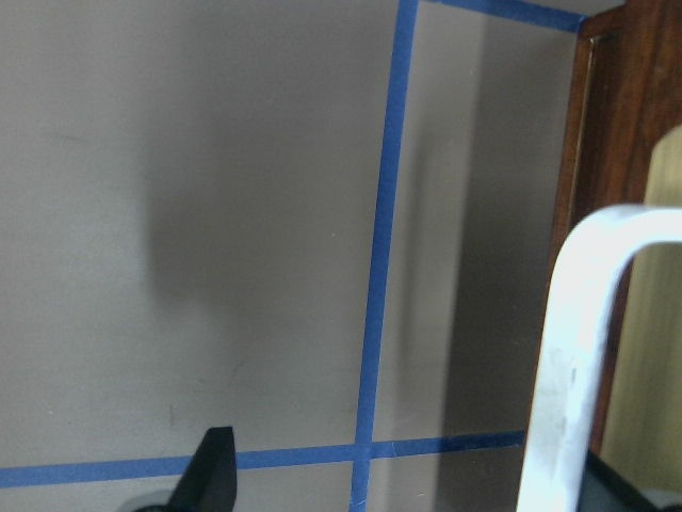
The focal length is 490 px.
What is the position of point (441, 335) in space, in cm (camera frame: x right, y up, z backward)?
(5.5, -4.3, -27.6)

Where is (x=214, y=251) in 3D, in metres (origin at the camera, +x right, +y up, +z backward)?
(-0.061, 0.003, -0.234)

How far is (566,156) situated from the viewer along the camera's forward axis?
0.272 m

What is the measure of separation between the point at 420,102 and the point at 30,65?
0.565 ft

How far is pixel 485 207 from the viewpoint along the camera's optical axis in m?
0.269

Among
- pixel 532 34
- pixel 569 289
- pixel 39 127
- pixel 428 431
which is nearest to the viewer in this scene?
pixel 569 289

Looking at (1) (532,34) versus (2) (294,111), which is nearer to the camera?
(2) (294,111)

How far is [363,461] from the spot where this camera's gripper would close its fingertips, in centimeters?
13.0

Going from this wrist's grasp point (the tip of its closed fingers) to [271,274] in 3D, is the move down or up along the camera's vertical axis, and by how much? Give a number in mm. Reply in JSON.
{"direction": "up", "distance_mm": 49}

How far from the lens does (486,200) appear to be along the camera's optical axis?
0.881 feet

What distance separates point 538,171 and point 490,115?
4.3 centimetres

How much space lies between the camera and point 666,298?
16.3 centimetres

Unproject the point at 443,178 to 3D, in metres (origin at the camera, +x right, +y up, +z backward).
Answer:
(0.052, 0.042, -0.259)

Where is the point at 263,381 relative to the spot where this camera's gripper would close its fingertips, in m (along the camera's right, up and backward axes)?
(-0.053, -0.005, -0.092)

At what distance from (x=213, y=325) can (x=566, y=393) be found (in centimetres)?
16.6

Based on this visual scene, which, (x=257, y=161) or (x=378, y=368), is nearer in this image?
(x=257, y=161)

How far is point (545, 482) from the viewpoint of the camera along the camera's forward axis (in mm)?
127

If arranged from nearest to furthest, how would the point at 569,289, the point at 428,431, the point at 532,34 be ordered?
the point at 569,289 → the point at 532,34 → the point at 428,431

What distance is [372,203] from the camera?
0.823ft

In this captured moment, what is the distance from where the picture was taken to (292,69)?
22.8cm

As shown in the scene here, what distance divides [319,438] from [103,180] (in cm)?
16.8

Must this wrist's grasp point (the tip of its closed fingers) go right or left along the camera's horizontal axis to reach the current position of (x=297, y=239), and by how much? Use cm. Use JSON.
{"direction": "left", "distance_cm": 3.5}

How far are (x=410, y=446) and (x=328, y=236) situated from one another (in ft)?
0.436

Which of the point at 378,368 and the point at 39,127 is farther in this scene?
the point at 378,368

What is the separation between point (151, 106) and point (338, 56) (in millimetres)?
88

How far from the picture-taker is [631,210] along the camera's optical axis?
0.435 feet

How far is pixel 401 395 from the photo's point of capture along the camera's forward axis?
276mm
